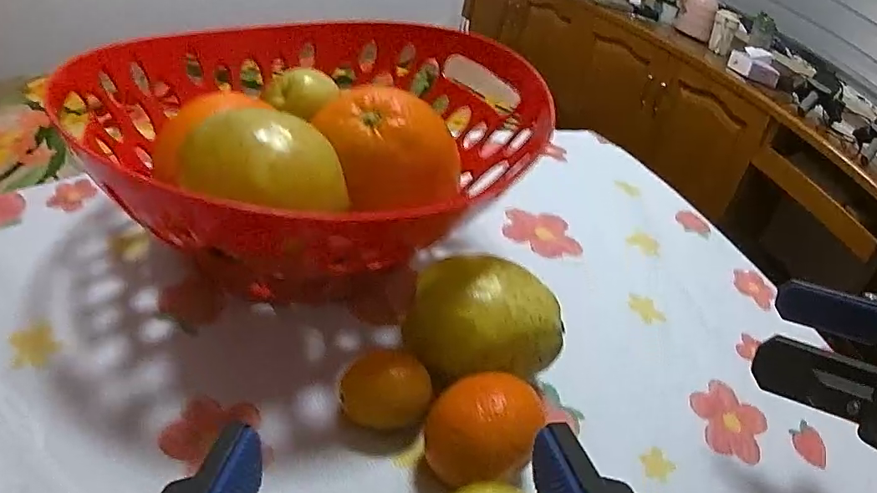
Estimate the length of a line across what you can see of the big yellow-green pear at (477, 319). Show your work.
Physical size ≈ 6.7 cm
Endpoints: (400, 327), (561, 311)
Apparent size = √((561 − 400)² + (327 − 311)²) = 162 px
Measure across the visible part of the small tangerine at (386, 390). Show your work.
Physical size ≈ 3.3 cm
Endpoints: (386, 349), (386, 433)
Apparent size = 433 − 349 = 84 px
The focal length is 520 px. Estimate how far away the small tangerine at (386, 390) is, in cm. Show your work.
Distance from the camera = focal length × physical size ÷ apparent size = 520 × 3.3 ÷ 84 = 20.4 cm
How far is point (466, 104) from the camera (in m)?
0.296
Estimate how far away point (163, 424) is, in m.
0.190
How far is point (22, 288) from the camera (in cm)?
22.2
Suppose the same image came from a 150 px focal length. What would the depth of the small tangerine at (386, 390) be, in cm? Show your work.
Distance from the camera = focal length × physical size ÷ apparent size = 150 × 3.3 ÷ 84 = 5.9 cm
